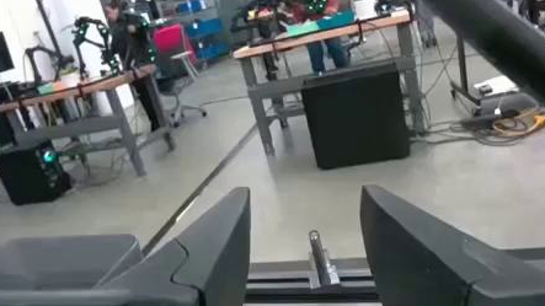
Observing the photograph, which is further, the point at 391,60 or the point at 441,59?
the point at 441,59

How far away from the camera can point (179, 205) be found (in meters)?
2.72

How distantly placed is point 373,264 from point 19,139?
411.1cm

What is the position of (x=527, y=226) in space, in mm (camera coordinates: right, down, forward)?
(1052, 304, 1652)

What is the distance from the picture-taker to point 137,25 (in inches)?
152.02

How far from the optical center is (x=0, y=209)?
3.48 meters

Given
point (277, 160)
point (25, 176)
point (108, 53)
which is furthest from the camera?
point (108, 53)

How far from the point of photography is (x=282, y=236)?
2.09 m

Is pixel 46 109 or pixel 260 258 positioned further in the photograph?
pixel 46 109

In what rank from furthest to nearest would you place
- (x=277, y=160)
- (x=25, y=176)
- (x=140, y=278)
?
1. (x=25, y=176)
2. (x=277, y=160)
3. (x=140, y=278)

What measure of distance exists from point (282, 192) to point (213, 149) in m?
1.27

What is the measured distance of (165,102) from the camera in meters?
4.68

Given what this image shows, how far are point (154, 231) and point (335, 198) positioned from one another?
1111 millimetres

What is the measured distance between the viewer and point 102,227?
2698mm

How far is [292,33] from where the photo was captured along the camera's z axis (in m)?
2.78

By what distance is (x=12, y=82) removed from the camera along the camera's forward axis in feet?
12.76

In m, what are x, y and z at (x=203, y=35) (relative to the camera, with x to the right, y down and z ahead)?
(-0.910, -1.566, 5.291)

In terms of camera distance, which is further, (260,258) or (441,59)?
(441,59)

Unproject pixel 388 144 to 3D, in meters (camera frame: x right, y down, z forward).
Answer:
(0.727, -0.056, 2.525)

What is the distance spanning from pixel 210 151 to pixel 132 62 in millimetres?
1154

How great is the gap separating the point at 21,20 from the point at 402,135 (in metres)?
4.82

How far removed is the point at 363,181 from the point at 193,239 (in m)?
2.38

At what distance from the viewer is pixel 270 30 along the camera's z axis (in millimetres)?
3095
